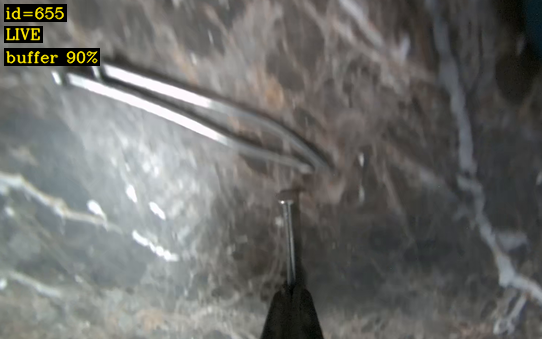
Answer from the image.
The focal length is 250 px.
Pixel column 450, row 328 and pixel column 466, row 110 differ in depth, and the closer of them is pixel column 466, row 110.
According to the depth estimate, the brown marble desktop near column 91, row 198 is 8.5 centimetres from the camera.
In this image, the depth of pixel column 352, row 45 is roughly 6.9 centimetres.
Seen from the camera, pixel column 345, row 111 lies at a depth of 7.6 centimetres.
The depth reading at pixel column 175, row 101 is 7.5 centimetres.
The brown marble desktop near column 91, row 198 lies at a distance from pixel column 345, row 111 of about 8.6 centimetres.
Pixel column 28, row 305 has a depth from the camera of 9.9 centimetres.
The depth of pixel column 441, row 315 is 10.4 centimetres.
